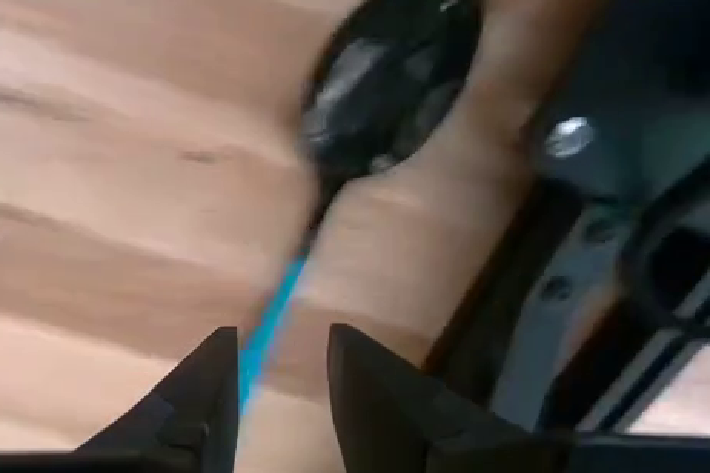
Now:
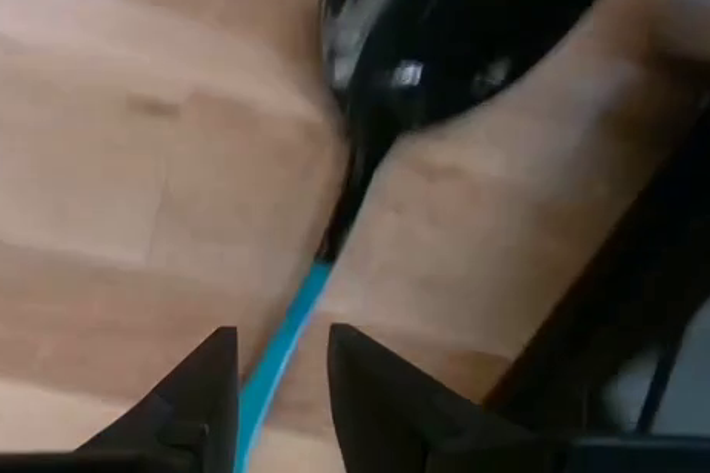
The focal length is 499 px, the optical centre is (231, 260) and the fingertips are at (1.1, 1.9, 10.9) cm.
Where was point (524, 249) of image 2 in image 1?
[436, 259]
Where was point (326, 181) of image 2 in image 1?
[302, 207]
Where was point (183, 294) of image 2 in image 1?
[205, 278]
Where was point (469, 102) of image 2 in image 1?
[399, 159]
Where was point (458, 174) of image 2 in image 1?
[386, 205]
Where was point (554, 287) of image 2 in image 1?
[459, 287]
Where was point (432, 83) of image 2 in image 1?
[376, 146]
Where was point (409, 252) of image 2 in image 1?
[356, 256]
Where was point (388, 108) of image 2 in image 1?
[347, 160]
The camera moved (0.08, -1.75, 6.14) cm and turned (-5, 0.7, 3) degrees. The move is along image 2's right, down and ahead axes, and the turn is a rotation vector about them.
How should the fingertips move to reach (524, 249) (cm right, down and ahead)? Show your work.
Same point in image 1: (436, 259)
Lens distortion: small
Without the rotation = (436, 259) rotated by (5, -0.7, -3) degrees = (428, 205)
Disparity in x = 428 - 524 = -96 px
Pixels from centre = 428 - 231 = 197 px
Depth = (focal length * move right - pixels from centre * move ahead) / disparity = (499 * 0.08 - 197 * 6.14) / (-96) = (39.92 - 1209.58) / (-96) = -1169.66 / (-96) = 12.2 cm
Right of the camera = (x - centre x) * depth / focal length = (524 - 231) * 12.2 / 499 = 7.2 cm
Down from the camera = (y - centre y) * depth / focal length = (249 - 260) * 12.2 / 499 = -0.3 cm
Offset = (right, down, depth) - fingertips = (7.2, -0.3, 12.2) - (1.1, 1.9, 10.9) = (6.1, -2.2, 1.3) cm
If I closed now, would that point be between the fingertips? no
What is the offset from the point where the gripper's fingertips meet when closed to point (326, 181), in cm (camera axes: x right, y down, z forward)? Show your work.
Same point in image 1: (302, 207)
Lens distortion: small
Without the rotation = (302, 207) rotated by (5, -0.7, -3) degrees = (293, 159)
Disparity in x = 293 - 326 = -33 px
Pixels from centre = 293 - 231 = 62 px
Depth = (focal length * move right - pixels from centre * move ahead) / disparity = (499 * 0.08 - 62 * 6.14) / (-33) = (39.92 - 380.68) / (-33) = -340.76 / (-33) = 10.3 cm
Right of the camera = (x - centre x) * depth / focal length = (326 - 231) * 10.3 / 499 = 2.0 cm
Down from the camera = (y - centre y) * depth / focal length = (181 - 260) * 10.3 / 499 = -1.6 cm
Offset = (right, down, depth) - fingertips = (2.0, -1.6, 10.3) - (1.1, 1.9, 10.9) = (0.9, -3.5, -0.6) cm
If I closed now, would that point be between the fingertips? no
